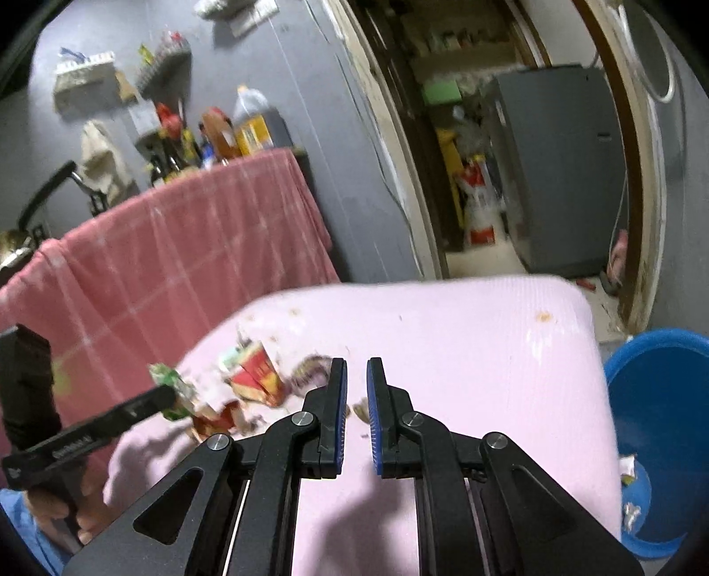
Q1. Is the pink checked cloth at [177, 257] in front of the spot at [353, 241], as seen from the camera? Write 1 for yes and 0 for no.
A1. 1

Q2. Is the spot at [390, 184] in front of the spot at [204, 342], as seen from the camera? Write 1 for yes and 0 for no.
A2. 0

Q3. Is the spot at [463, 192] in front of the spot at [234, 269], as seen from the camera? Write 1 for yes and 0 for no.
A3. 0

